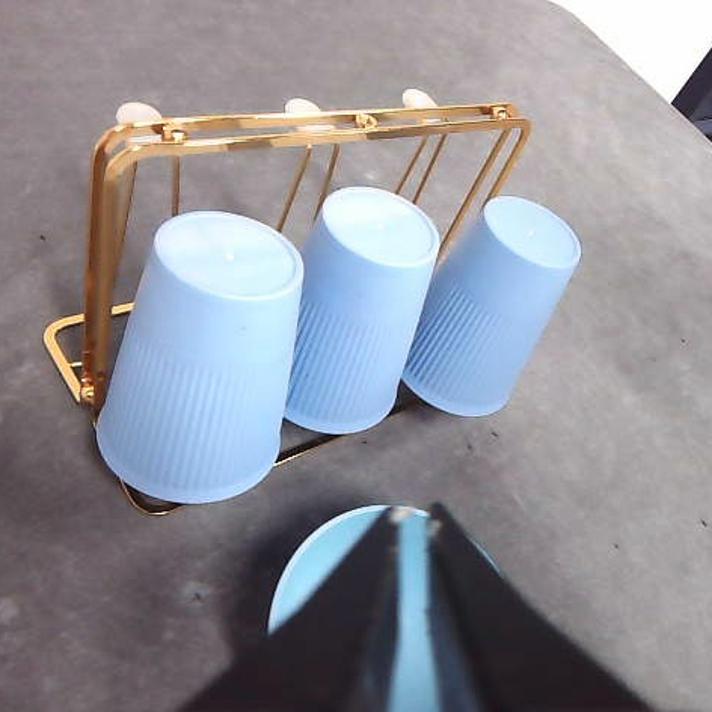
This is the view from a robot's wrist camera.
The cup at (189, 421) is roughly 7 cm across.
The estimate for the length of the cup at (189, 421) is 13 cm.
